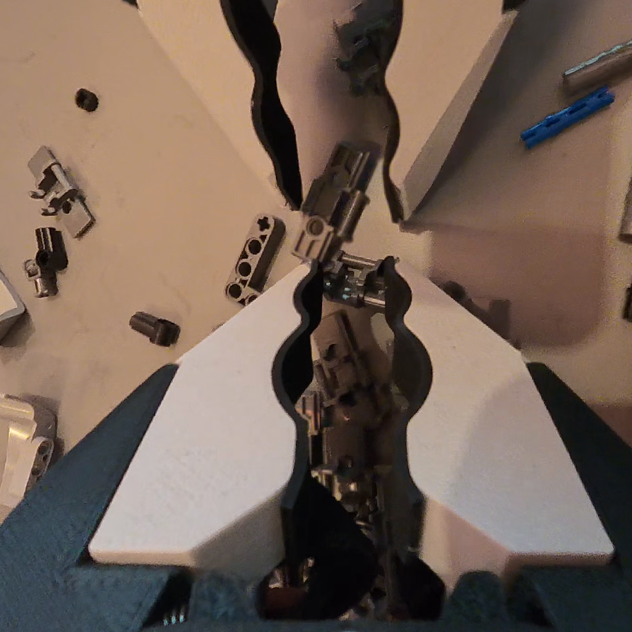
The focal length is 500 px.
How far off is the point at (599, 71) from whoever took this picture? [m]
0.124 m
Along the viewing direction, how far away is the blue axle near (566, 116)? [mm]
128 mm
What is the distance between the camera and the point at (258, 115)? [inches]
4.6 in
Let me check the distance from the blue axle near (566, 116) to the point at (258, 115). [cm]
8.1 cm
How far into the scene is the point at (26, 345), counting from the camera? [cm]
21.4 cm
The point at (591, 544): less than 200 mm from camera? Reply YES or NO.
YES
